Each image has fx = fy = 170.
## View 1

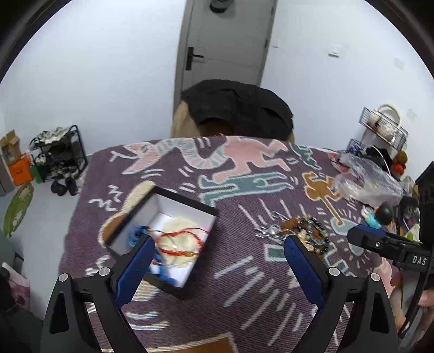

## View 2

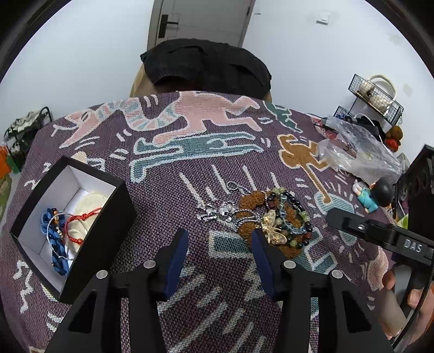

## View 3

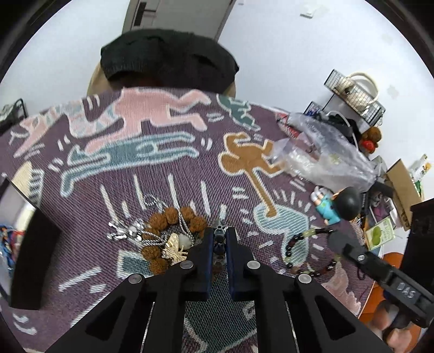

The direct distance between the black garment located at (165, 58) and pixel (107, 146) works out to 38.7 centimeters.
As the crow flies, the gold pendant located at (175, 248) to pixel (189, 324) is 8.5 centimeters.
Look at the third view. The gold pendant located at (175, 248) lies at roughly 15.8 centimeters from the camera.
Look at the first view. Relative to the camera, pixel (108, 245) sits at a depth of 15.7 centimeters.
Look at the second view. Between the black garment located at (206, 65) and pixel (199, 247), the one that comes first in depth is pixel (199, 247).
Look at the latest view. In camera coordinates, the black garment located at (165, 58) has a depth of 39.3 centimeters.
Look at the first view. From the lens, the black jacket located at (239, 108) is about 61.0 centimeters away.
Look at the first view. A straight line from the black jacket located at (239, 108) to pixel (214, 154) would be 31.0 centimeters long.
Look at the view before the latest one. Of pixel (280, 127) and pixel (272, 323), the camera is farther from pixel (280, 127).
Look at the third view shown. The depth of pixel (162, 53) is 37.5 centimeters.
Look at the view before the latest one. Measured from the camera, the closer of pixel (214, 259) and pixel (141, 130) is pixel (214, 259).
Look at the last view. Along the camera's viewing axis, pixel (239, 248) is 9.9 centimeters out.
